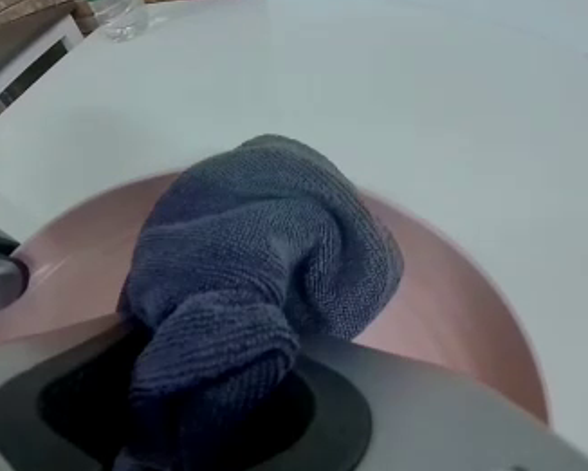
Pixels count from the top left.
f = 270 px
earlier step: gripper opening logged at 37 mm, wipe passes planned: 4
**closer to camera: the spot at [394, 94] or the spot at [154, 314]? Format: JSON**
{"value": "spot at [154, 314]"}

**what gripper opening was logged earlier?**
the gripper opening was logged at 37 mm.

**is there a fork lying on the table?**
no, there's no fork in view.

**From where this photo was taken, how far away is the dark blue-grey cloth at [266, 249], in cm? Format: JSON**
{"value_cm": 8.7}

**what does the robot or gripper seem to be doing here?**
it seems to be handling a cloth over a plate, maybe to wipe it or to move the cloth.

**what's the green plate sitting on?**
the plate is actually pink, and it's sitting on a white surface.

